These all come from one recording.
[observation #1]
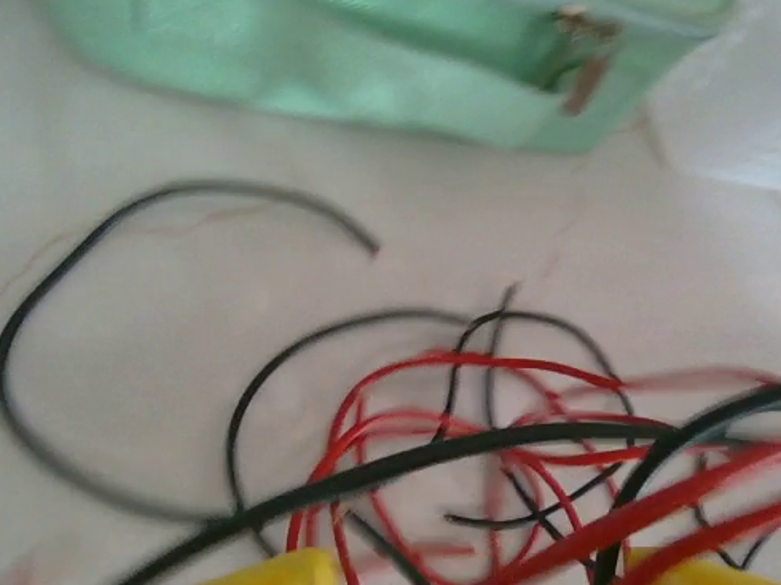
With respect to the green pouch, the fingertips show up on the left side of the frame.
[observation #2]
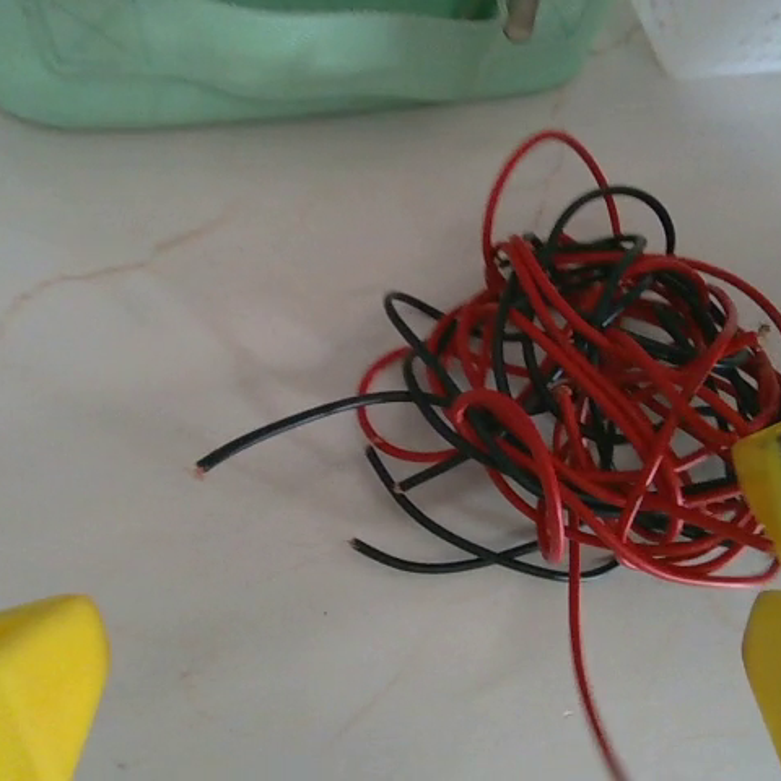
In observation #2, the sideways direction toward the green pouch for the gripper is left.
